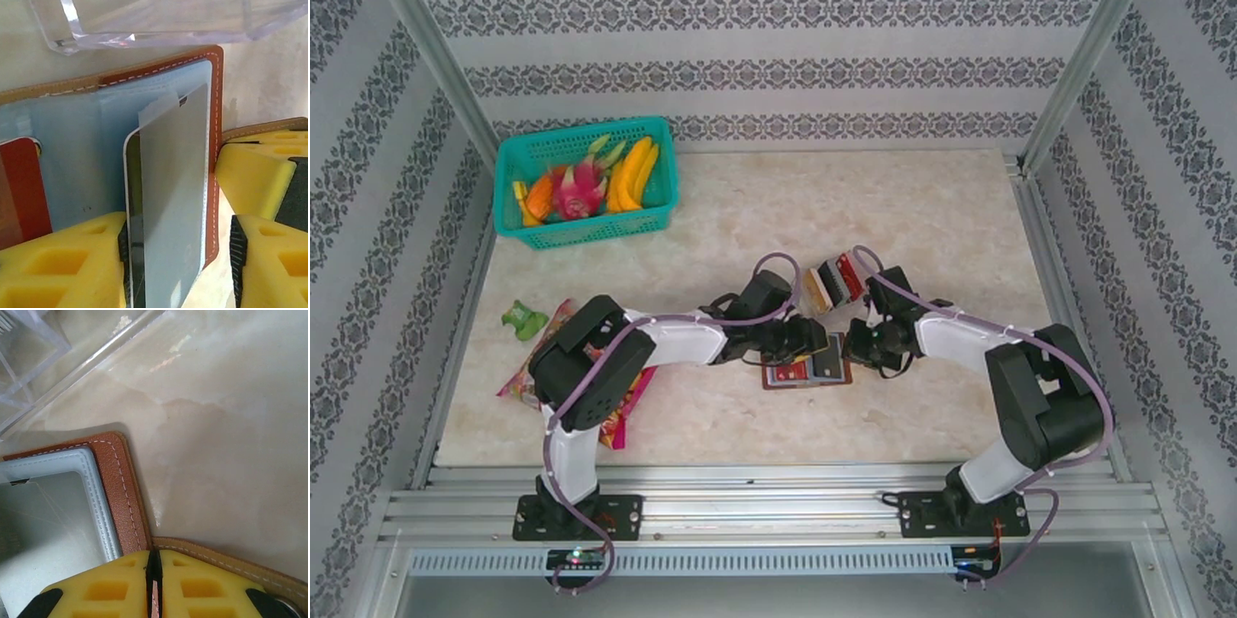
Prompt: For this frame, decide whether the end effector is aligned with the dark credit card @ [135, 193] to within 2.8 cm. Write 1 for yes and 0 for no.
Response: 1

